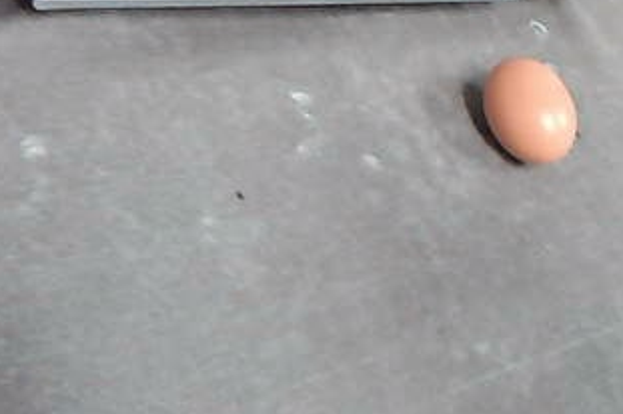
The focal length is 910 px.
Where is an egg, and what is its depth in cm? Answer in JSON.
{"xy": [529, 111], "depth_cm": 45.6}
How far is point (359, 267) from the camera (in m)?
0.394
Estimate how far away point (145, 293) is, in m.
0.339
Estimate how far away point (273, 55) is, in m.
0.433
